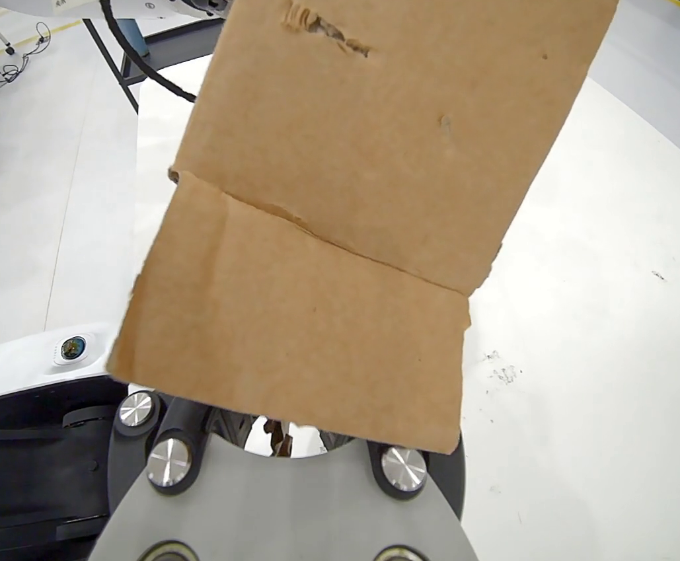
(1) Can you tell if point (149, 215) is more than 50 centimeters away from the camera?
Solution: No
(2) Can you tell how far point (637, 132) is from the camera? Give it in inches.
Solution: 14.2 inches
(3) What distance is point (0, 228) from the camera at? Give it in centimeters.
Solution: 101.3 centimeters
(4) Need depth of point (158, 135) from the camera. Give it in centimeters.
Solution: 37.5 centimeters
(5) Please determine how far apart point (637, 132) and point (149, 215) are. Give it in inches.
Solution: 21.8 inches
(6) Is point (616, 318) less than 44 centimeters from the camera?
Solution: Yes
